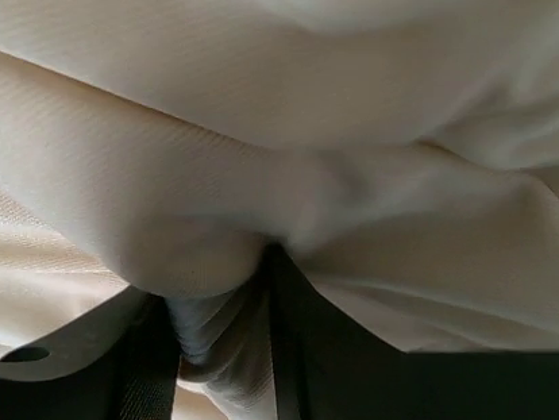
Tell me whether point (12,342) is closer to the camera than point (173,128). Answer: no
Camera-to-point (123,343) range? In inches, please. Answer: It's 3.2in away.
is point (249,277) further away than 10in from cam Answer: no
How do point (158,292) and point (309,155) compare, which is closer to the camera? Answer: point (158,292)
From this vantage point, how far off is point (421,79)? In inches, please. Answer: The depth is 4.4in.
